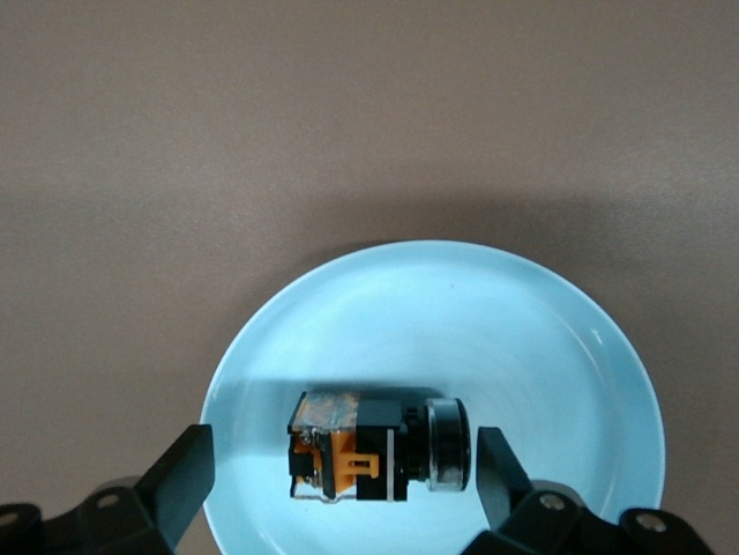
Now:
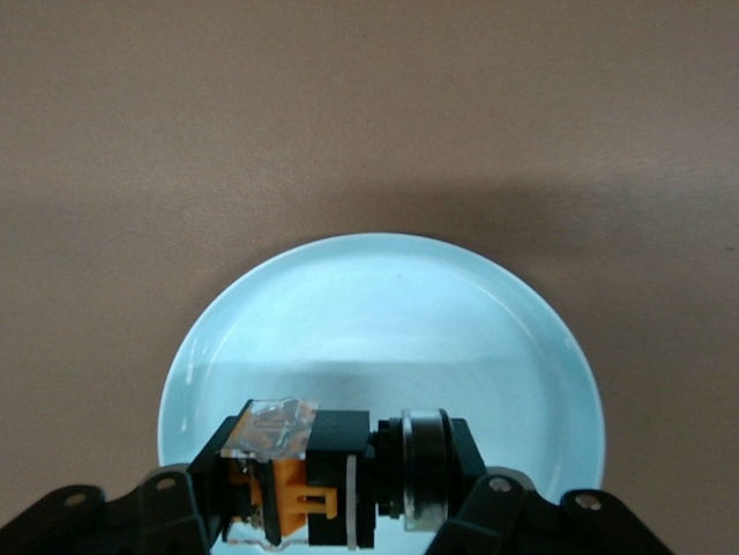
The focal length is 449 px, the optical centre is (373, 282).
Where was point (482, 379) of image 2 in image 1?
[533, 394]
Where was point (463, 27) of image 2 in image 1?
[529, 29]
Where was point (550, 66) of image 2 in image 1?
[617, 72]
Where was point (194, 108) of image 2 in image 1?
[246, 105]
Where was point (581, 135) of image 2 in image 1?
[646, 145]
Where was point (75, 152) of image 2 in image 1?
[121, 147]
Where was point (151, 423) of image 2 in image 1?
hidden
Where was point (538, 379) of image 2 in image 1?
[592, 396]
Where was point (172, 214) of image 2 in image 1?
[218, 214]
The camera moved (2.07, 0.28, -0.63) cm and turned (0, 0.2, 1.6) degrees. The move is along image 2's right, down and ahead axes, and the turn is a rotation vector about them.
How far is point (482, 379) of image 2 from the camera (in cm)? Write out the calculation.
Same point in image 1: (533, 394)
Lens distortion: small
Corrected for the turn = (533, 394) rotated by (0, -0.2, -1.6) degrees = (534, 389)
Shift in x = 534 - 482 = 52 px
Pixels from centre = 534 - 373 = 161 px
Depth = (focal length * move right - pixels from centre * move ahead) / shift = (449 * 2.07 - 161 * (-0.63)) / 52 = (929.43 - (-101.43)) / 52 = 1030.86 / 52 = 19.8 cm
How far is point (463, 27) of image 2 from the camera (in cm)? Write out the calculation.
Same point in image 1: (529, 29)
Lens distortion: small
Corrected for the turn = (529, 29) rotated by (0, -0.2, -1.6) degrees = (520, 25)
Shift in x = 520 - 463 = 57 px
Pixels from centre = 520 - 373 = 147 px
Depth = (focal length * move right - pixels from centre * move ahead) / shift = (449 * 2.07 - 147 * (-0.63)) / 57 = (929.43 - (-92.61)) / 57 = 1022.04 / 57 = 17.9 cm
